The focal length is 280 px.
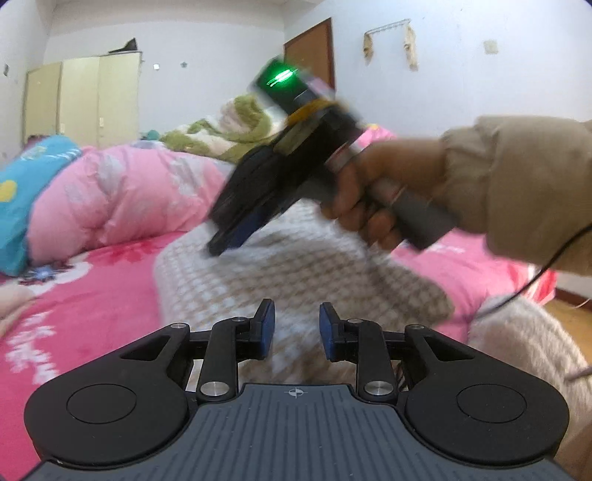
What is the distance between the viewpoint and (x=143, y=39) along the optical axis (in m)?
1.791

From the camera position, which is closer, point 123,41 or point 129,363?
point 129,363

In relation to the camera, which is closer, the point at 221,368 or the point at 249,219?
the point at 221,368

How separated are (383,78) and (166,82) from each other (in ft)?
6.312

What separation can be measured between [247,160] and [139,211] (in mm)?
448

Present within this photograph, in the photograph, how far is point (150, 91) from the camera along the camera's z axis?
2.019 meters

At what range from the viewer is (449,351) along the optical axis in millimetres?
74

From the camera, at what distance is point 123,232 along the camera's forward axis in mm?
512

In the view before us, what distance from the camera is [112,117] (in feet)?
5.373

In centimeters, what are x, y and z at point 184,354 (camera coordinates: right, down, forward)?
(-3.6, 3.6, 8.0)

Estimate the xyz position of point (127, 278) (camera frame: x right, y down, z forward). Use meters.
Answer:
(-0.267, 0.054, 0.377)

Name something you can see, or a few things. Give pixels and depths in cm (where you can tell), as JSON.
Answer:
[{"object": "pink flowered bed sheet", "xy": [93, 296], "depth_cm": 31.0}, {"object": "beige-and-white checked knit garment", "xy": [296, 266]}, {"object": "fluffy white garment", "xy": [525, 333], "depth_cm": 19.4}]

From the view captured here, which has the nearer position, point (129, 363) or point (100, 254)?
point (129, 363)

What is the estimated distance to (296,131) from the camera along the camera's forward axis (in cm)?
17.2

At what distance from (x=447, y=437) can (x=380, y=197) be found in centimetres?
15.7

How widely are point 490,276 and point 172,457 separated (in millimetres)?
431

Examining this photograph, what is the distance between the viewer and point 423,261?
15.33 inches

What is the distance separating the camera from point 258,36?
240.2cm
